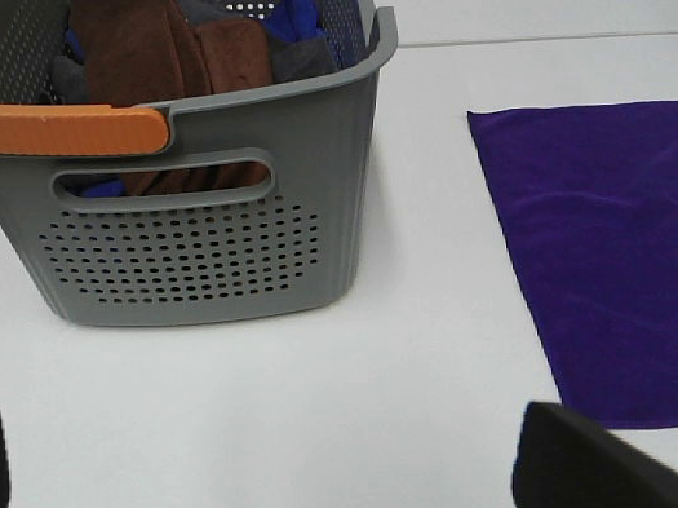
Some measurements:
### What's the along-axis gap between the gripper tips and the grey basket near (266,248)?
30 centimeters.

